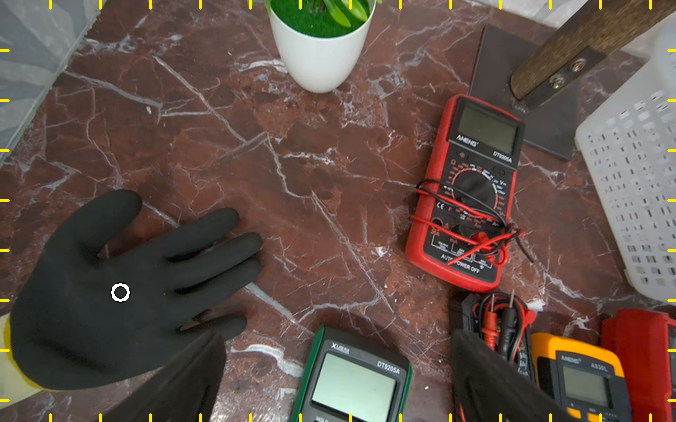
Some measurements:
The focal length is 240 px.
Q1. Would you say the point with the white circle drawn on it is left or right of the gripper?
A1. Pretty sure it's left.

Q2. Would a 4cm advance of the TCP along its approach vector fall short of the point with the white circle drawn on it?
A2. yep

